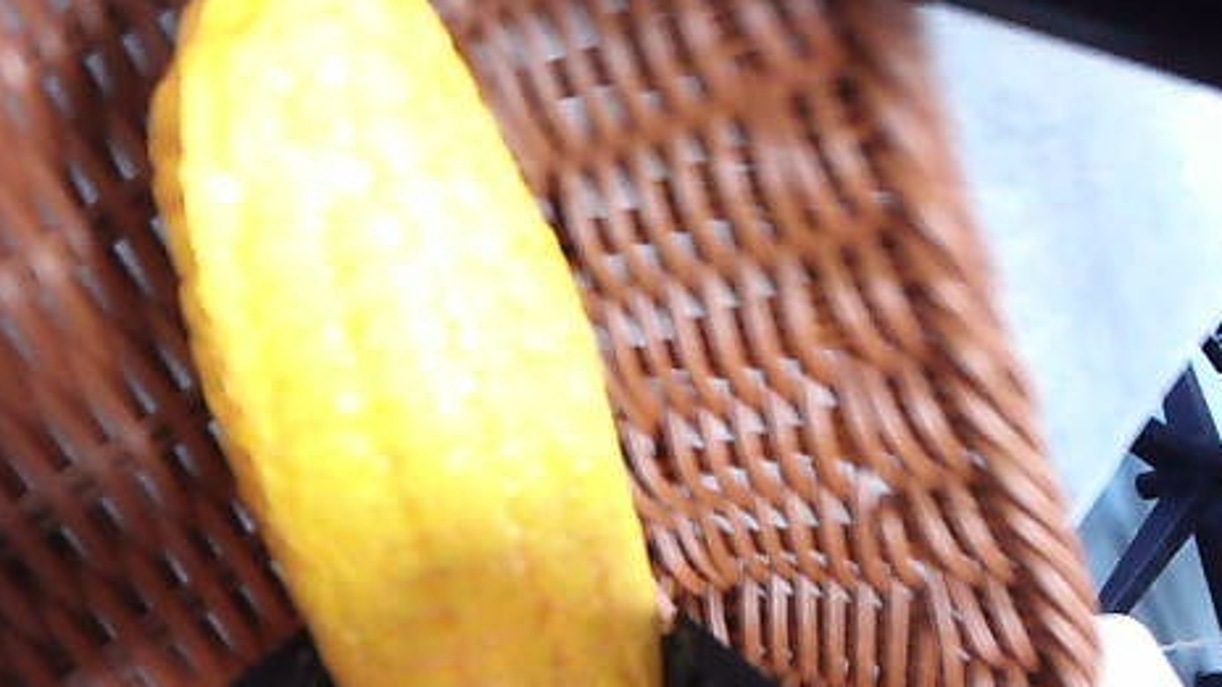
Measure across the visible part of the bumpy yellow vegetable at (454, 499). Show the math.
Actual size ~ 3.7 cm
Endpoints: (282, 573), (614, 431)
Size in pixels = sqrt((614 - 282)**2 + (573 - 431)**2) = 361 px
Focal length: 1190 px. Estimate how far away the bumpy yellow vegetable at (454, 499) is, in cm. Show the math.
Depth = focal length * actual size / size in pixels = 1190 * 3.7 / 361 = 12.2 cm
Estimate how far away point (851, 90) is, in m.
0.160
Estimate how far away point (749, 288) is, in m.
0.180
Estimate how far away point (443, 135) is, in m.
0.114
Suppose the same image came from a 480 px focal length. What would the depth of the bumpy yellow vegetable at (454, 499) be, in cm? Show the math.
Depth = focal length * actual size / size in pixels = 480 * 3.7 / 361 = 4.9 cm
